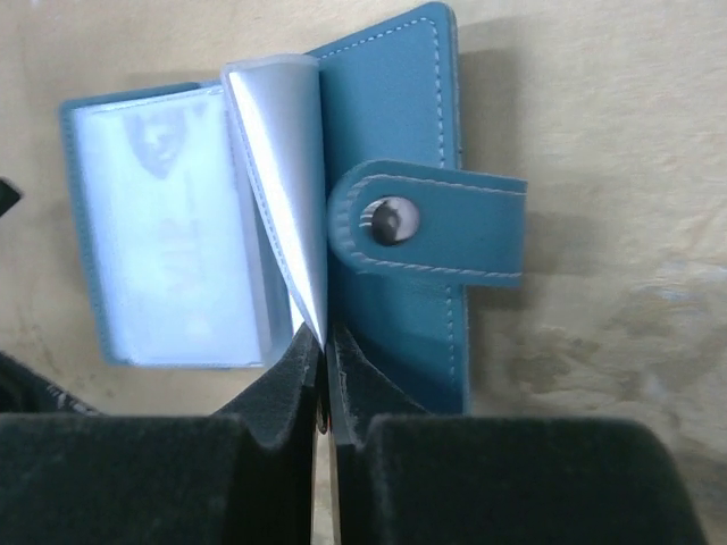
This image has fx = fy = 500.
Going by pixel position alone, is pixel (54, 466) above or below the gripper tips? Below.
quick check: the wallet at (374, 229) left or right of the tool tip Right.
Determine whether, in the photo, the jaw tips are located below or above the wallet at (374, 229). Below.
